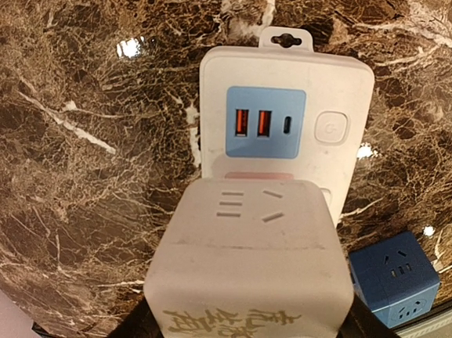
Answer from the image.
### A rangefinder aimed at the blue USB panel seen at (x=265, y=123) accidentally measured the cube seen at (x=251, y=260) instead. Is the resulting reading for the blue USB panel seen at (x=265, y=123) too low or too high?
Too low

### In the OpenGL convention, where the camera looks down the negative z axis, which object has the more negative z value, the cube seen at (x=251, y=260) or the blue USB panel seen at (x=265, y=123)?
The blue USB panel

